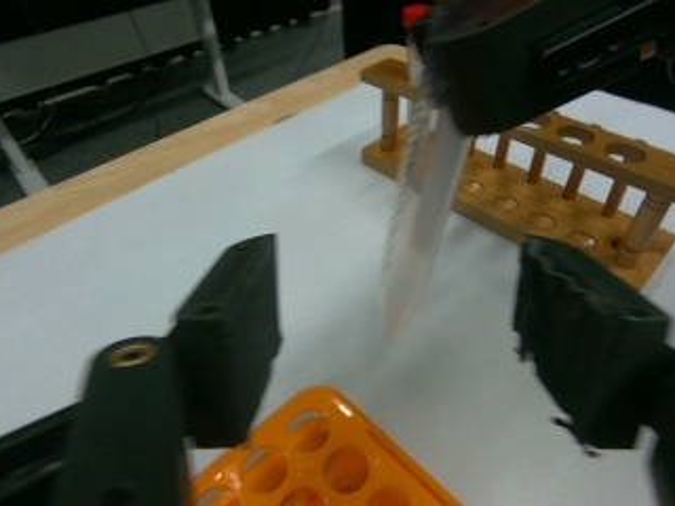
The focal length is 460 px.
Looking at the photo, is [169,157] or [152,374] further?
[169,157]

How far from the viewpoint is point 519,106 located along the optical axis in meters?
0.099

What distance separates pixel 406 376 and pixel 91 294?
0.219 m

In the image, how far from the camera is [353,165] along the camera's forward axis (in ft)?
1.354

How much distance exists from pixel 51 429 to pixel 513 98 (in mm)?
102

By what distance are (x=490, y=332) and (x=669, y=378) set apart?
21.8cm

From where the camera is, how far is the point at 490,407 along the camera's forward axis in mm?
242

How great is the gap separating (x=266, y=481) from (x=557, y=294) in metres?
0.144

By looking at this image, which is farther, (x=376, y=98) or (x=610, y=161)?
(x=376, y=98)

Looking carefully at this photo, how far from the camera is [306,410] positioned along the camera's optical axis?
7.73 inches

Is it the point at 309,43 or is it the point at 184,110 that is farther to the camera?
the point at 309,43

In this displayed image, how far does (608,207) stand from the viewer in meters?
0.317

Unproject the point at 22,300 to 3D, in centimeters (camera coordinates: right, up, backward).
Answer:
(-21.4, -3.2, -31.9)

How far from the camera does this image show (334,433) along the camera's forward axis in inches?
7.42

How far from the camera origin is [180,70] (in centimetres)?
211.6

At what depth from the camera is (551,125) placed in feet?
0.924

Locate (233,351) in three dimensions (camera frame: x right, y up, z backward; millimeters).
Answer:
(-17, -16, -75)

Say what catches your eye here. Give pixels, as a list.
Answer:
- blurred tube (427, 201)
